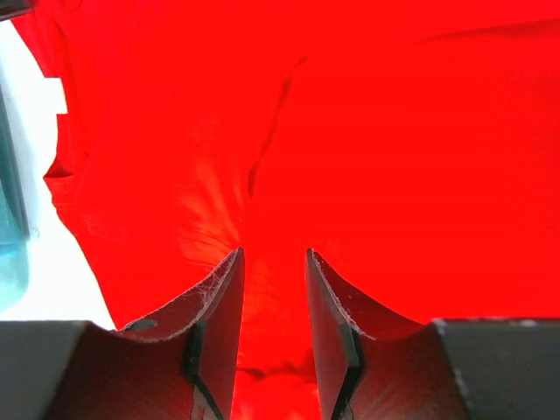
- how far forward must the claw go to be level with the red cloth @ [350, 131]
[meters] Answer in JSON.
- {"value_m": 0.062}
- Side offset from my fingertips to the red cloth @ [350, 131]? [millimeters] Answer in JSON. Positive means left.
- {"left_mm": -39}
